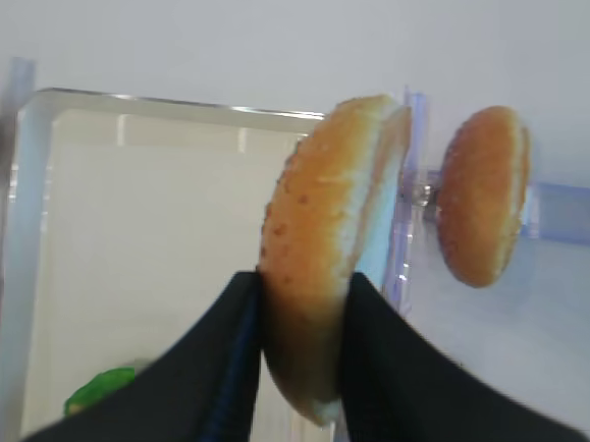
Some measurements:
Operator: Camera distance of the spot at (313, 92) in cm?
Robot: 33 cm
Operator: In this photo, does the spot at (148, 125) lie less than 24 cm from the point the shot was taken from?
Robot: no
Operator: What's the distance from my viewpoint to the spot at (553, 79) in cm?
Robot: 29 cm
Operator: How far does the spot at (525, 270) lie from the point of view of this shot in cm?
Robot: 30 cm
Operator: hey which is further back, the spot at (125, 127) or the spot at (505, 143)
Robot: the spot at (125, 127)
